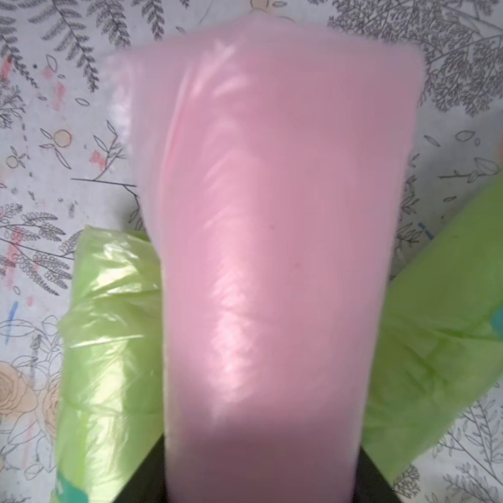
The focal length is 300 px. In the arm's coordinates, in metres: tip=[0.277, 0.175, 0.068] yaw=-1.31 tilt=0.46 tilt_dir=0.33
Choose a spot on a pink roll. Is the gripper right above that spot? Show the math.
Pink roll: at (273, 232)
Spot straight below the gripper: (261, 375)
Error right in the image: about 0.004 m
Error up in the image: about 0.057 m
Image right, in the arm's axes = (cos(yaw), sin(yaw)) = (cos(-1.31), sin(-1.31)) = (0.258, -0.966)
Image up, in the arm's axes = (-sin(yaw), cos(yaw)) = (0.966, 0.258)
Move = error right * image right + error up * image up = 0.004 * (0.258, -0.966) + 0.057 * (0.966, 0.258) = (0.056, 0.011) m
New position = tip + move = (0.277, 0.175) + (0.056, 0.011) = (0.333, 0.186) m
Distance to move = sqrt(0.056^2 + 0.011^2) = 0.057 m
Lined up (within 0.02 m)? 0.057 >= 0.02, so no
